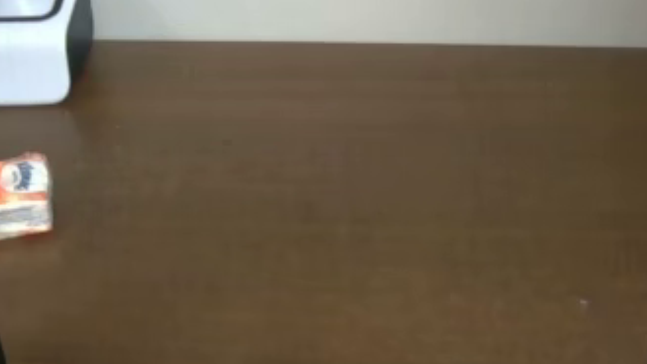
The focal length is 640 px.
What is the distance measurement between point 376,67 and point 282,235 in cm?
24.6

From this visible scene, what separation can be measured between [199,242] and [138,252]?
0.113 ft

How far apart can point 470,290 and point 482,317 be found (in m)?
0.019

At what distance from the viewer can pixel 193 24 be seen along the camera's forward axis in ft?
2.018

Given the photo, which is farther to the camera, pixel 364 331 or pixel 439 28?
pixel 439 28

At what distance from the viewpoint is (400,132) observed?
0.482 meters

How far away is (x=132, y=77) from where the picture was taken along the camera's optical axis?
0.554 meters

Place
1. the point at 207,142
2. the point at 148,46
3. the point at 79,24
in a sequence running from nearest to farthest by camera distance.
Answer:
the point at 207,142, the point at 79,24, the point at 148,46

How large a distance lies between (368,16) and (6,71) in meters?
0.324

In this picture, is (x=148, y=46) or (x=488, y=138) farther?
(x=148, y=46)

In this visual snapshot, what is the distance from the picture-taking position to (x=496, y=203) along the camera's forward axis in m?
0.410

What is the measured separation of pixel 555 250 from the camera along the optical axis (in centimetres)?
37.4

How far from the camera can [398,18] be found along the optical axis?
609 millimetres

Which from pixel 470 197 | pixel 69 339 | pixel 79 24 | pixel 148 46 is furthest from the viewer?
pixel 148 46

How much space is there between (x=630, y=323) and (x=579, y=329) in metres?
0.028

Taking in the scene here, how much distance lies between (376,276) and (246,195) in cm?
10.6

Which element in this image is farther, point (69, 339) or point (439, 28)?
point (439, 28)

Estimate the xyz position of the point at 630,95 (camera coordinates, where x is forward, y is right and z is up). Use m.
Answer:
(0.537, 0.260, 0.074)

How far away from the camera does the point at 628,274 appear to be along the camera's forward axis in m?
0.358

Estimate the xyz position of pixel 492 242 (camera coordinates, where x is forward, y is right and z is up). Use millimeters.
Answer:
(377, 98, -35)

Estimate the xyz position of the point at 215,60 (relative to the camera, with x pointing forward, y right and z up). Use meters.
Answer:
(0.588, -0.101, 0.114)

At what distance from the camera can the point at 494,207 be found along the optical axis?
0.406 meters

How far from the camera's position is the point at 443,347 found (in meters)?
0.316
